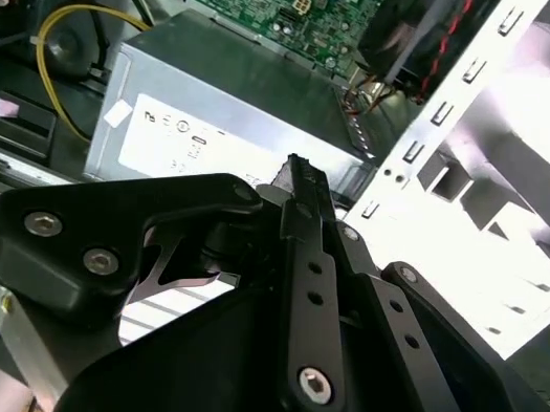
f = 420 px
* **extra depth of pixel x=412, y=213 over the power supply located at x=218, y=98:** 21.4 cm.
* **farther from lens, pixel x=199, y=30 or pixel x=468, y=319:** Pixel x=468, y=319.
* **deeper of pixel x=149, y=132 and pixel x=548, y=95:** Pixel x=548, y=95.
* **range to pixel x=174, y=73:** 19.9 cm.
